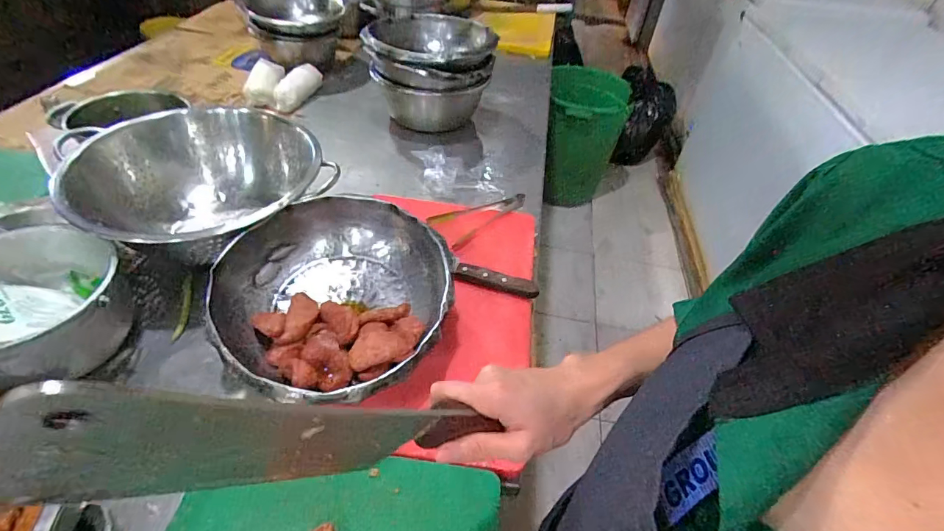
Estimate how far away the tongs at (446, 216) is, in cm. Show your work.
Edge pixels: (425, 221), (525, 195)
True size ≈ 18.1 cm
Size in pixels = √((525 - 425)² + (221 - 195)²) = 103 px
Focal length ≈ 440 px
Depth = focal length · true size / size in pixels = 440 · 18.1 / 103 = 77.3 cm
